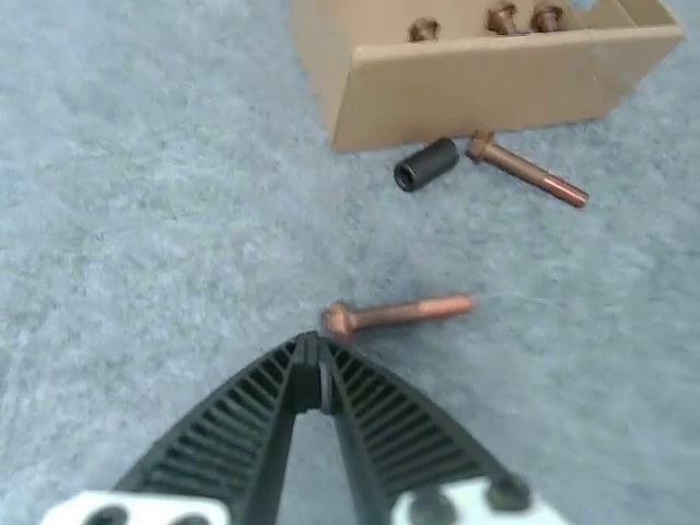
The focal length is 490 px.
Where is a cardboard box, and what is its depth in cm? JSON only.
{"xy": [387, 90], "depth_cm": 24.0}
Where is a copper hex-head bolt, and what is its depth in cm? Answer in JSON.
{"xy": [545, 16], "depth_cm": 33.8}
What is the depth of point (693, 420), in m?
0.24
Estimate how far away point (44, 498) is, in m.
0.18
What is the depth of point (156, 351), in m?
0.21
